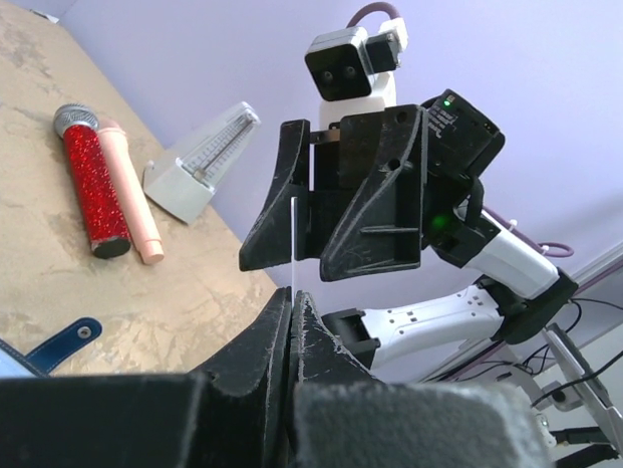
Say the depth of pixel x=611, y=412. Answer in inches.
22.6 in
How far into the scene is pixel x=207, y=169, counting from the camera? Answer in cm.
61.6 cm
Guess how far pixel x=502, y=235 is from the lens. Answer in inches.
16.3 in
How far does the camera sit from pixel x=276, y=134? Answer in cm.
75.4 cm
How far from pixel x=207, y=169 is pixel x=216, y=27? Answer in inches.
12.2 in
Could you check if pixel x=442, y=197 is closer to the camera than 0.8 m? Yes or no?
yes
